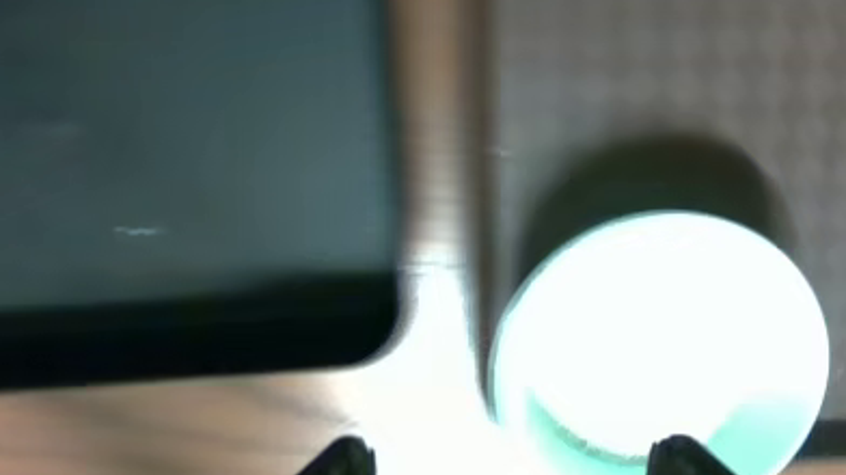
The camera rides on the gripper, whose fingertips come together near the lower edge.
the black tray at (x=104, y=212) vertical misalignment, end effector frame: Down 5 centimeters
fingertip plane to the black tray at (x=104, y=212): 18 centimeters
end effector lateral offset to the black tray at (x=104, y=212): Left 16 centimeters
